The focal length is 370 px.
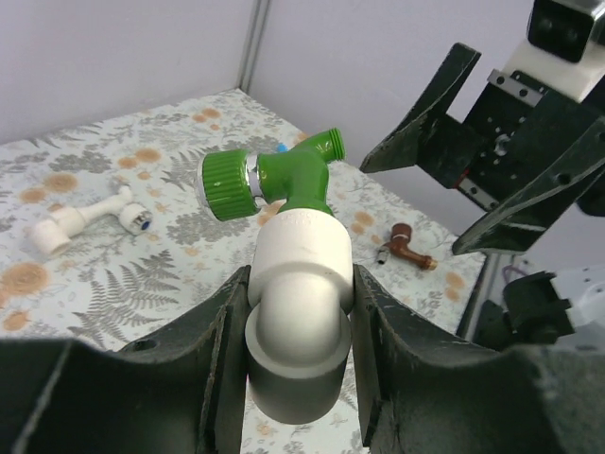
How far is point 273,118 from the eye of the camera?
2.892 feet

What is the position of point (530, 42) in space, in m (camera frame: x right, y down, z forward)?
(0.158, -0.132, 0.260)

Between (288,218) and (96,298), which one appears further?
(96,298)

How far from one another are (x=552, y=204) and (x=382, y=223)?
48.2 cm

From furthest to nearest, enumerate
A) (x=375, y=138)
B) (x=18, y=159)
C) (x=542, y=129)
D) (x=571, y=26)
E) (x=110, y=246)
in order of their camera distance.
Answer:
(x=375, y=138) > (x=18, y=159) > (x=110, y=246) > (x=542, y=129) > (x=571, y=26)

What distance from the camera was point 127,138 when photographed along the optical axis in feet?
2.153

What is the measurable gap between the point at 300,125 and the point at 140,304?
62.9cm

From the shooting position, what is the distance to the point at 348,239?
13.8 cm

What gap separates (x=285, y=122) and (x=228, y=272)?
482 millimetres

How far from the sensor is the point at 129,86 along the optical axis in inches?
27.08

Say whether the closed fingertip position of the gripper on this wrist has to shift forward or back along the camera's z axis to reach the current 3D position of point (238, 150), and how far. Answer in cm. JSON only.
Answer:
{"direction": "forward", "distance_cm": 4.9}

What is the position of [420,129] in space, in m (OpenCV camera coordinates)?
(0.088, -0.078, 0.292)

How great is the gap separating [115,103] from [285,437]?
29.87 inches

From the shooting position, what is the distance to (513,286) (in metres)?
0.527

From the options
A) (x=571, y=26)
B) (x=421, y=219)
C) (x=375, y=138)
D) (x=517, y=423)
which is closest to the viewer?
(x=517, y=423)

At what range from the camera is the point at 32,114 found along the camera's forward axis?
0.572 metres

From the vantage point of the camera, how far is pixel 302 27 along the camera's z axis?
0.823 metres

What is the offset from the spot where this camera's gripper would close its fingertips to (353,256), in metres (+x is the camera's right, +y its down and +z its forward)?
(0.079, 0.030, 0.487)

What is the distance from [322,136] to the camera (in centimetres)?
21.1

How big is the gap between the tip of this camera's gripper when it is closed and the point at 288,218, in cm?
2.9

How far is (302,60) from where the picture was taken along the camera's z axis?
0.857 metres

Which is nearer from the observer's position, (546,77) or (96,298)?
(546,77)

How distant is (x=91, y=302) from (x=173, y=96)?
1.700 ft

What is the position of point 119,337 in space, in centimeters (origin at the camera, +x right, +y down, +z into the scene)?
(-21.3, 12.3, 41.5)

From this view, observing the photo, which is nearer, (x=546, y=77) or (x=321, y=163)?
(x=321, y=163)

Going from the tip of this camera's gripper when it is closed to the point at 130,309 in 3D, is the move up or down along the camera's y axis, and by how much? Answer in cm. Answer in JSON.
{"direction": "down", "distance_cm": 7.8}

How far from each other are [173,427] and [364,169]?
0.868 ft
